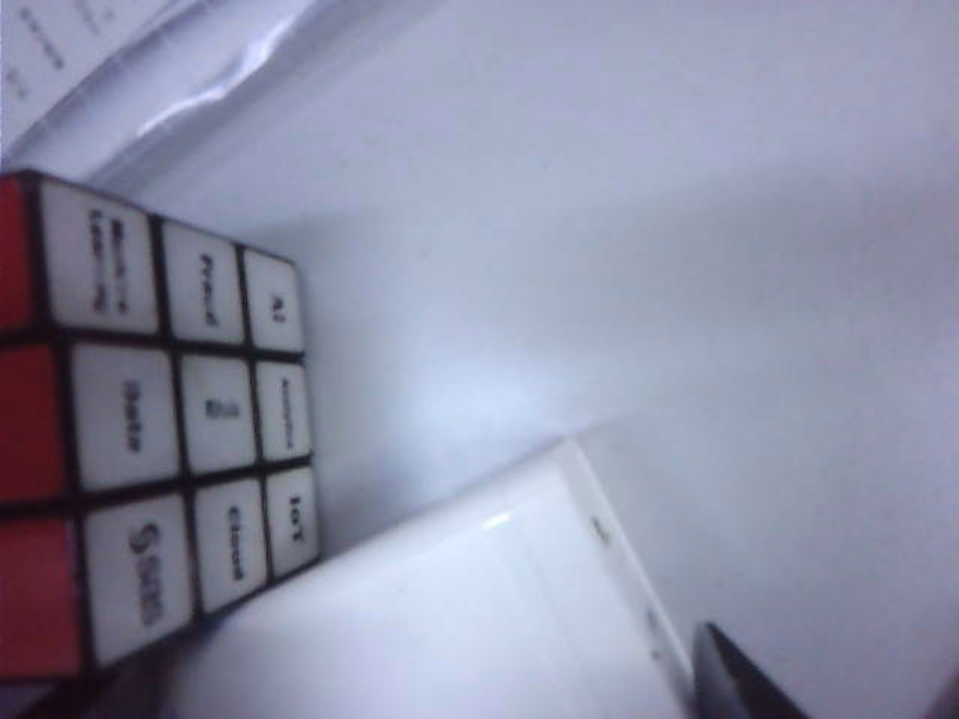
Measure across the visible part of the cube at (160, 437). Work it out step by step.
Physical span ≈ 5.6 cm
Opposite edges: (160, 217), (160, 640)
Apparent span = 640 − 217 = 423 px
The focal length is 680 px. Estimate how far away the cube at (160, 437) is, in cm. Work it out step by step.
Distance from the camera = focal length × physical span / apparent span = 680 × 5.6 / 423 = 9.0 cm
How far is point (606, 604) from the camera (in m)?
0.079
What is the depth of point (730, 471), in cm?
11.4
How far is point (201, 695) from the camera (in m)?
0.088
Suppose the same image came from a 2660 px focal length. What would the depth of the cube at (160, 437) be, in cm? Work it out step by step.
Distance from the camera = focal length × physical span / apparent span = 2660 × 5.6 / 423 = 35.2 cm
